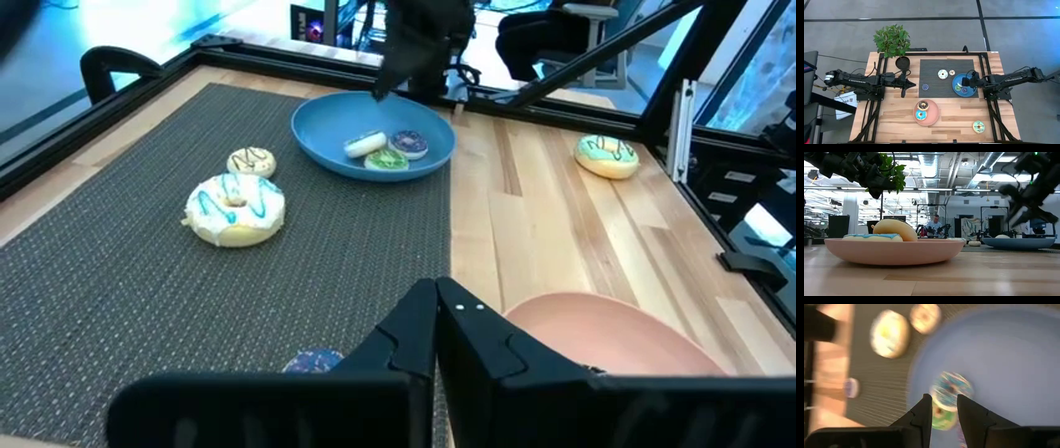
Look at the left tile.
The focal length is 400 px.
depth from camera for the tiny cream donut @ (250, 161)
Give it in mm. Just the number.
423
Please identify which of the blue plate @ (326, 124) and the wooden table @ (546, 224) is nearest the camera.
wooden table
How far should the jaws open to grab the green-yellow donut @ (607, 157)? Give it in mm. Just the number.
89
